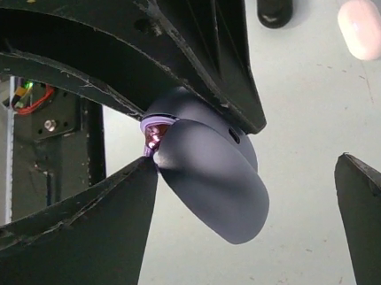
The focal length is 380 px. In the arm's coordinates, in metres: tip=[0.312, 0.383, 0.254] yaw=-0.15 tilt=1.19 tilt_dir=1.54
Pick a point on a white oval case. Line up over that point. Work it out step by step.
White oval case: at (363, 28)
Going straight down, the gripper lands at: (246, 162)
Gap right in the picture ≈ 0.057 m
Gap up in the picture ≈ 0.161 m
Picture right, in the arm's axes = (cos(yaw), sin(yaw)) = (cos(-0.15), sin(-0.15)) = (0.989, -0.149)
Picture up, in the arm's axes = (-sin(yaw), cos(yaw)) = (0.149, 0.989)
Move = gap right · picture right + gap up · picture up = 0.057 · (0.989, -0.149) + 0.161 · (0.149, 0.989) = (0.080, 0.151) m
Goal = tip + move = (0.312, 0.383) + (0.080, 0.151) = (0.392, 0.534) m
Distance to move = √(0.080² + 0.151²) = 0.171 m
Already lined up (within 0.02 m)? 0.171 ≥ 0.02, so no
